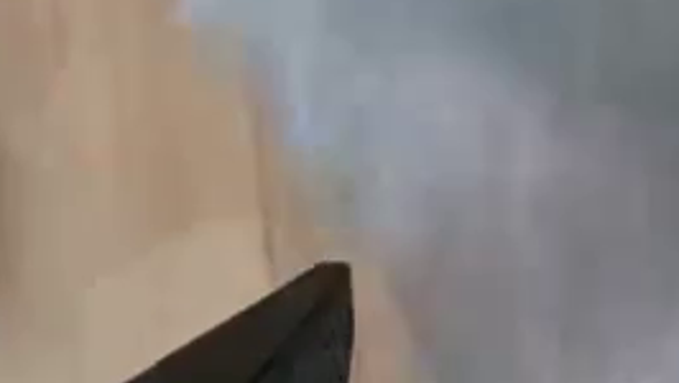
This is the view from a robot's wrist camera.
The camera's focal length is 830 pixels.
Q1. Please report the distance between the lens and the point at (340, 34). Give it in centimeters. Number only.
A1. 17.7

Q2. How far off is the point at (384, 264) from whoever took this picture (centimeters)? Number only.
A2. 17.1

Q3. How much distance separates the camera from the point at (282, 300) (centimeters)? Number only.
A3. 9.0

Q4. What's the range from the camera to the point at (425, 113) (centimeters)? Number only.
A4. 16.6

Q5. Taking 10 cm as the threshold, is the point at (179, 149) beyond it from the camera?
A5. yes

Q6. From where this photo was taken, how far away is the point at (246, 376) (centimeters)? Number only.
A6. 7.2

